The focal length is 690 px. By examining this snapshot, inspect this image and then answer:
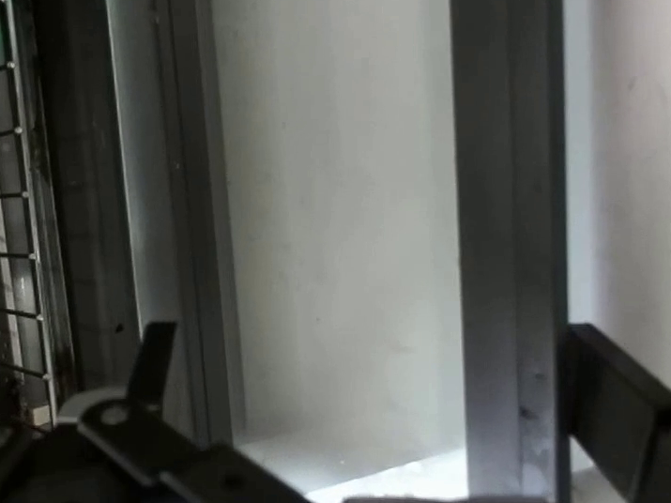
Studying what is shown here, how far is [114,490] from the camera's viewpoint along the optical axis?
0.105 metres

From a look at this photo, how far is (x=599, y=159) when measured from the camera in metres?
0.178

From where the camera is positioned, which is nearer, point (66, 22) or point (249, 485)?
point (249, 485)

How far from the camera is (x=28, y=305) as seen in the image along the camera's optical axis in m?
0.351

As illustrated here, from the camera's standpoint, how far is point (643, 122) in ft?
0.571

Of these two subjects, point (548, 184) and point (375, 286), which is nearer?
point (548, 184)

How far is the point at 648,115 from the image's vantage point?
17.4cm

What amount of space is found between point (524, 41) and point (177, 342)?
0.646ft

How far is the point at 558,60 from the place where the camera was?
0.155 meters

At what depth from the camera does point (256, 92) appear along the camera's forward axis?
29.0cm

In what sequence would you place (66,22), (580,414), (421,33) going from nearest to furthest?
(580,414), (421,33), (66,22)

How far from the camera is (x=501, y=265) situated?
16.7cm

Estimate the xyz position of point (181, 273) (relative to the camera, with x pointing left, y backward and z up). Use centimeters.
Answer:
(6.7, -29.5, -1.0)

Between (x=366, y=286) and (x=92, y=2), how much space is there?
0.554 feet

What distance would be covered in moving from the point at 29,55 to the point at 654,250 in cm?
29.8

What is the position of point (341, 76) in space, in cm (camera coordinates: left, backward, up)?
(-0.1, -26.3, 6.6)

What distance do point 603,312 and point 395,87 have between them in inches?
4.26
